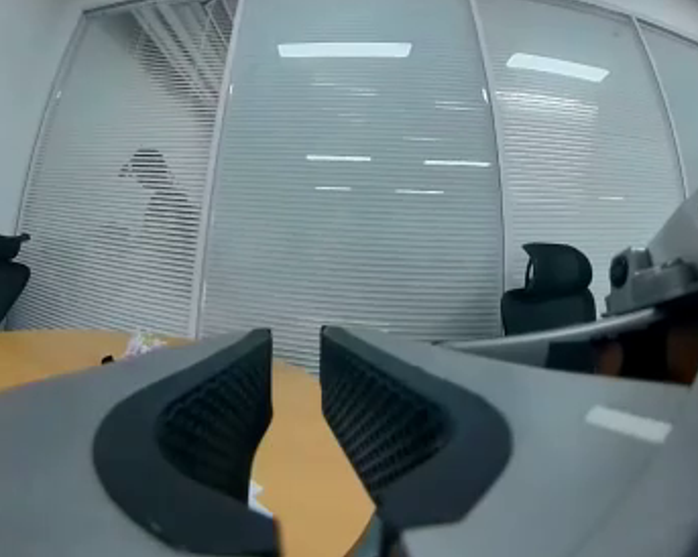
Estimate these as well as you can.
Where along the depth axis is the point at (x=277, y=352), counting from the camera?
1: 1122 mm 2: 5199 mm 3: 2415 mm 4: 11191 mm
1: 1122 mm
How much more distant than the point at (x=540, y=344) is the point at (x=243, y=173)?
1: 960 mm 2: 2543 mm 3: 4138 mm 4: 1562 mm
1: 960 mm
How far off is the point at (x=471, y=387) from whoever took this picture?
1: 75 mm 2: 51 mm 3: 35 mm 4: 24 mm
1: 75 mm
